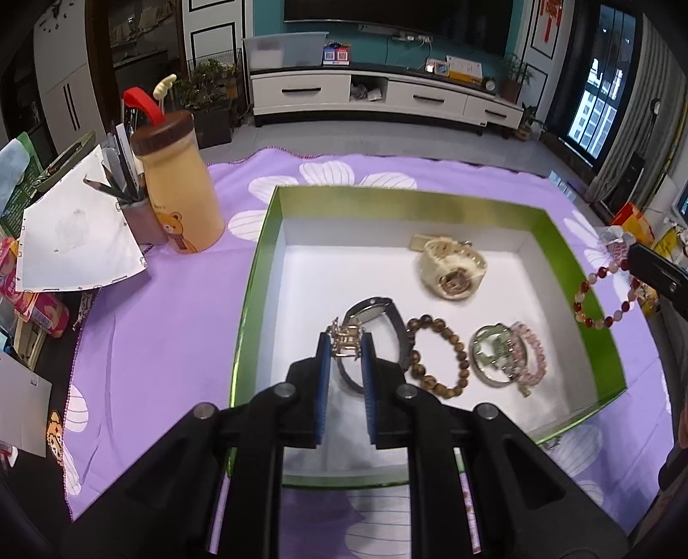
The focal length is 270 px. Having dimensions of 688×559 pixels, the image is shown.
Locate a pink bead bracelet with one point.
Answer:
(533, 357)

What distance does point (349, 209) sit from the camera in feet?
0.738

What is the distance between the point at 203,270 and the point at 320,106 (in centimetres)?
157.7

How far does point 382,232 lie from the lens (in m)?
0.247

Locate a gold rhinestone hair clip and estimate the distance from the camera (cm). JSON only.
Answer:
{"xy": [344, 338], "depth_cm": 12.4}

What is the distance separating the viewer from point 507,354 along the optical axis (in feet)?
0.606

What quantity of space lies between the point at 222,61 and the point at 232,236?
5.956ft

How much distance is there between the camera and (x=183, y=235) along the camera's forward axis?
23.0cm

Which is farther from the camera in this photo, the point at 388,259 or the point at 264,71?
the point at 264,71

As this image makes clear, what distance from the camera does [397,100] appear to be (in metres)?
1.436

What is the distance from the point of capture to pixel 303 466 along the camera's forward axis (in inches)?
5.57

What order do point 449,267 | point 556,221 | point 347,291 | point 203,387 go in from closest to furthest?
point 203,387 < point 449,267 < point 347,291 < point 556,221

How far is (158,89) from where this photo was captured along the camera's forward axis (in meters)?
0.162

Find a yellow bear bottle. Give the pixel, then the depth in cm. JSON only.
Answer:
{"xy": [181, 194], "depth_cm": 20.1}

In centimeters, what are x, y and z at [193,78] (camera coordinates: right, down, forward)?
(-94.8, -122.0, 111.8)

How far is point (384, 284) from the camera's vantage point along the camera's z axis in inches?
9.36

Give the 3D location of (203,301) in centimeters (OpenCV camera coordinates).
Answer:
(-12.8, 2.6, 21.6)

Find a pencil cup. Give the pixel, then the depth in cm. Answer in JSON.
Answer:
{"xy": [138, 215], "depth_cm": 21.2}

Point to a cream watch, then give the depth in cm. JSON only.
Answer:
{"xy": [452, 267], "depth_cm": 20.5}

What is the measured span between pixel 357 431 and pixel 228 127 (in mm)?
1627

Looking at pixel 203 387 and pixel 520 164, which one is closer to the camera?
pixel 203 387

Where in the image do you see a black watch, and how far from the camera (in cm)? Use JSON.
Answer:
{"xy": [376, 310], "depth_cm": 19.9}

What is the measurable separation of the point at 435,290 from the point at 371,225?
8.3 centimetres
